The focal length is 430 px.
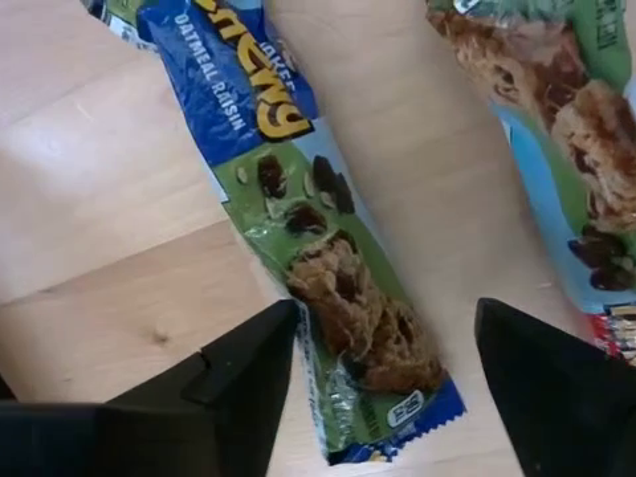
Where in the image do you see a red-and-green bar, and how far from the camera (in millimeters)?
(592, 172), 78 millimeters

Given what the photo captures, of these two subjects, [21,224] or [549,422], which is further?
[21,224]

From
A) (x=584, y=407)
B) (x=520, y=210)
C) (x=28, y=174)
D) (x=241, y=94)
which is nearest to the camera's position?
(x=584, y=407)

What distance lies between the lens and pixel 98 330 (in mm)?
143

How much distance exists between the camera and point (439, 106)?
0.339ft

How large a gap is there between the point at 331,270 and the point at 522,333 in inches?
1.62

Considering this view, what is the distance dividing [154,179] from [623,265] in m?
0.117

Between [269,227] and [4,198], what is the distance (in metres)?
0.095

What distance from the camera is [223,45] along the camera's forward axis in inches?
3.32

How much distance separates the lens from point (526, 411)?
79 millimetres

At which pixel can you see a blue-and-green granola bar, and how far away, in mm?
(304, 199), 92 mm

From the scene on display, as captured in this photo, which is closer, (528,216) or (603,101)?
(603,101)

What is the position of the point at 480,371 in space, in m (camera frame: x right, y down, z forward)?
(0.048, 0.039, 0.123)

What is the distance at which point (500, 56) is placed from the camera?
0.252 feet

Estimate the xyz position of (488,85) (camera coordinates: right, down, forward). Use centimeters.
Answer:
(3.3, -2.9, 8.1)

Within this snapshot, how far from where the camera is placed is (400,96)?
0.104 metres

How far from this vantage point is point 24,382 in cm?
15.6

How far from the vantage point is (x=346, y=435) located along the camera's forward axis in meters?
0.109

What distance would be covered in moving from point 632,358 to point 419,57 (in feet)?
0.279
